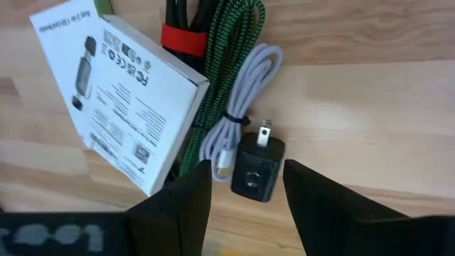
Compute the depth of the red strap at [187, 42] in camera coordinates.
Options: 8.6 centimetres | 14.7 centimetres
14.7 centimetres
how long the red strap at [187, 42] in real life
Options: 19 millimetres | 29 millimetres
29 millimetres
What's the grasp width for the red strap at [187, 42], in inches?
0.5 inches
